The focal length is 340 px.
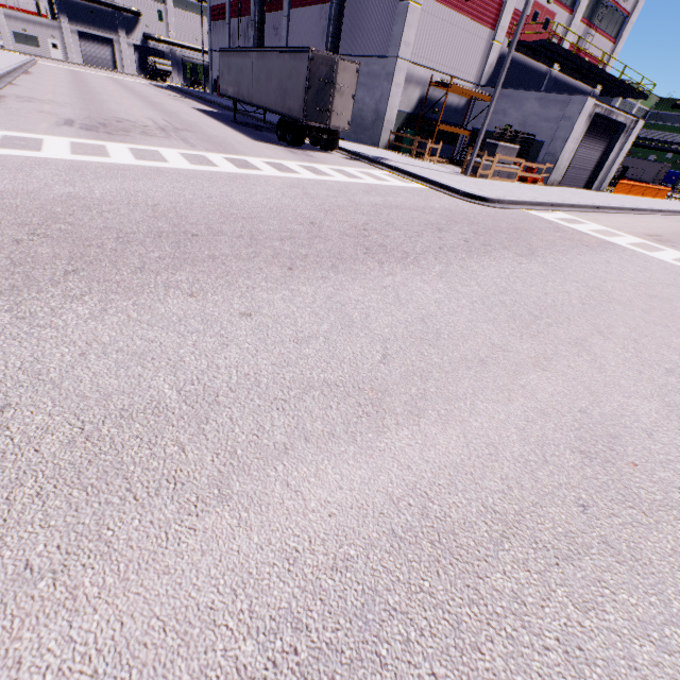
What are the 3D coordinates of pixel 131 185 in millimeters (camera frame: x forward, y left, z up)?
(7219, 4433, 3282)

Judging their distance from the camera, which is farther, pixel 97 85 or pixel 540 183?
pixel 97 85

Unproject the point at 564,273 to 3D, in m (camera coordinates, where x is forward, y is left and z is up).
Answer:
(7.60, -5.02, 1.48)

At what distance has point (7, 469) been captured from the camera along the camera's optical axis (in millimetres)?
2066

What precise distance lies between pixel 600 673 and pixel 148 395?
10.8ft

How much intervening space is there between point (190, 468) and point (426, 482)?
1.67 metres

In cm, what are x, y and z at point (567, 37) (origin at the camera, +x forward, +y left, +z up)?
(2662, -1785, 2367)

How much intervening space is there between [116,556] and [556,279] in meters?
8.15

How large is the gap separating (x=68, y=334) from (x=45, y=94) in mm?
22650

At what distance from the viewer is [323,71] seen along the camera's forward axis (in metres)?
15.2

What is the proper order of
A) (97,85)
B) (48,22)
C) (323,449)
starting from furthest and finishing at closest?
(48,22) > (97,85) > (323,449)

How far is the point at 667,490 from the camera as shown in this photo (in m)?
2.88

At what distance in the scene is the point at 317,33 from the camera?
2684cm

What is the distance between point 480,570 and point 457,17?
2970 cm

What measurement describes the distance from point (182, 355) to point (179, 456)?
1124 mm

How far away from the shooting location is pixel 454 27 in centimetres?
2158

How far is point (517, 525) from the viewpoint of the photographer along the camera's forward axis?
237cm

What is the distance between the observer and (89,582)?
1.69 meters

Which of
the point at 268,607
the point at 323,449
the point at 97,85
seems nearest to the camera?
the point at 268,607

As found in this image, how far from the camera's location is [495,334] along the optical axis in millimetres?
4637

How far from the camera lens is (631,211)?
20.6 meters

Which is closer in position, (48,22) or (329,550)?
(329,550)

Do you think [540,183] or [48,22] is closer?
[540,183]
